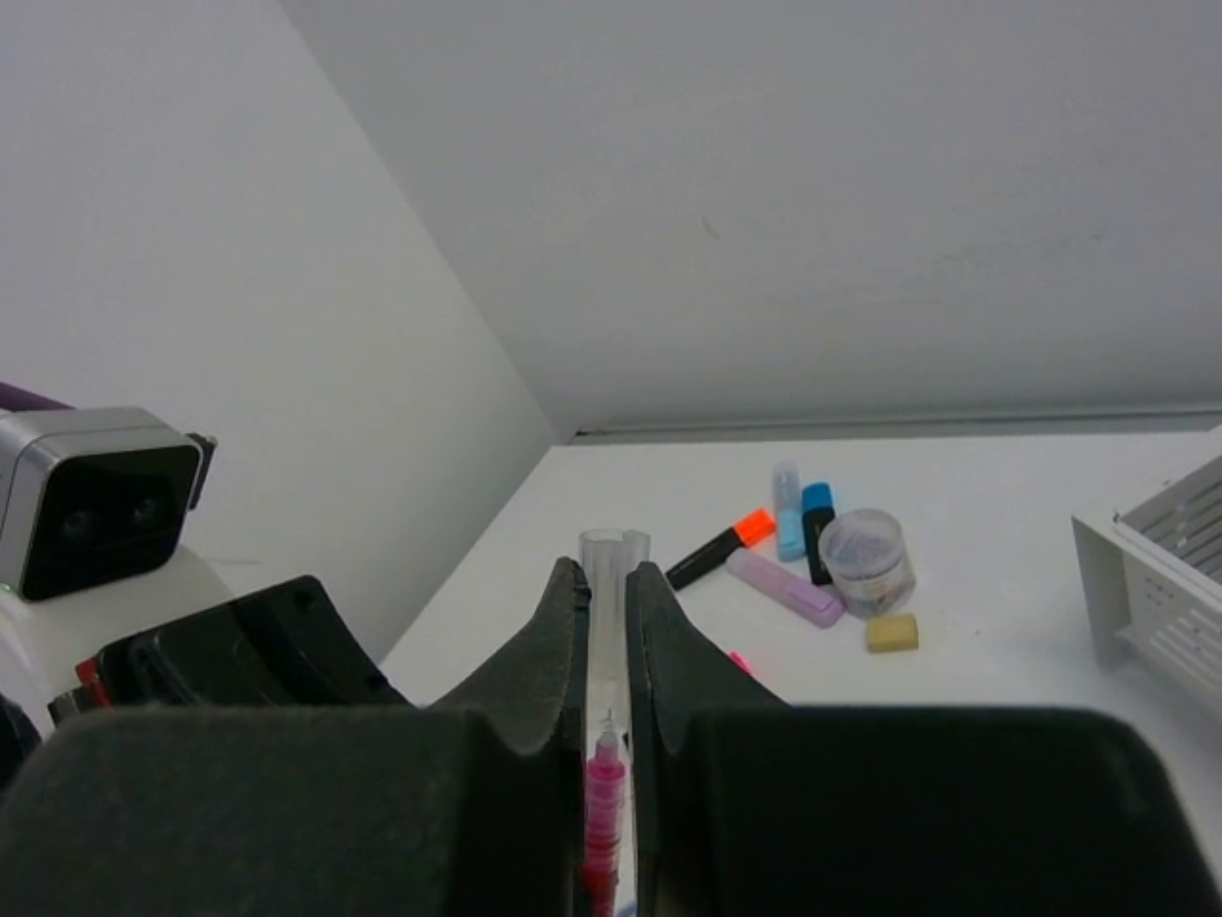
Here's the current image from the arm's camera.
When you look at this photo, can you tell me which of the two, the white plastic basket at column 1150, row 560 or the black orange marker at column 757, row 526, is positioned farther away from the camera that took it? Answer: black orange marker
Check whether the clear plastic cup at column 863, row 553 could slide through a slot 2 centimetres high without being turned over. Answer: No.
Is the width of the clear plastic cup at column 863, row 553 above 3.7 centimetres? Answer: Yes.
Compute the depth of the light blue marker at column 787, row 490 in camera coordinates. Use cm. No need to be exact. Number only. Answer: 68
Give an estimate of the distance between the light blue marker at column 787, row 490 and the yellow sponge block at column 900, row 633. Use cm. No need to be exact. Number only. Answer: 20
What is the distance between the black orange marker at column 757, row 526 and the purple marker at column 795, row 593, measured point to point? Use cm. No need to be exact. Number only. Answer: 9
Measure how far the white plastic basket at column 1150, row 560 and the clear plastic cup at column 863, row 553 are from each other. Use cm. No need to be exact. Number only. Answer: 21
